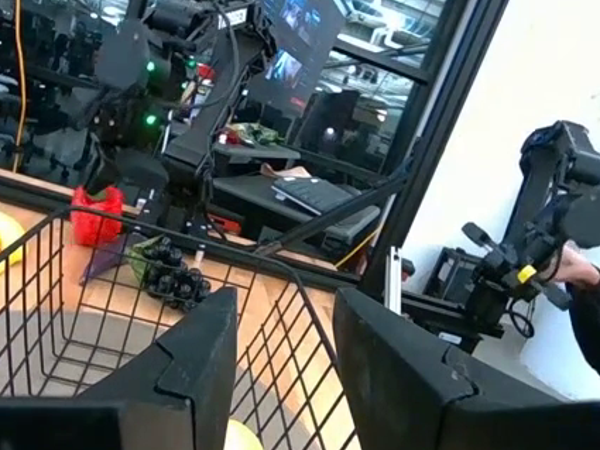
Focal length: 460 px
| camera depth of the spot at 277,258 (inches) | 34.9 |
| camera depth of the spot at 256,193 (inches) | 44.6 |
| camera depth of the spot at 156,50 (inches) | 19.8 |
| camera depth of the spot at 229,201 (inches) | 43.4 |
